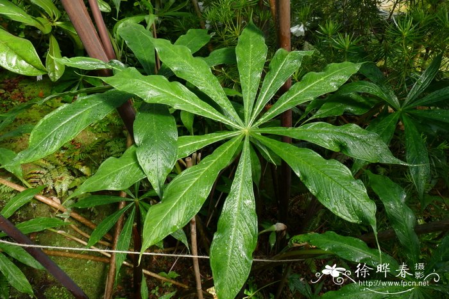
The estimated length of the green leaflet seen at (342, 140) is 18.0 centimeters.
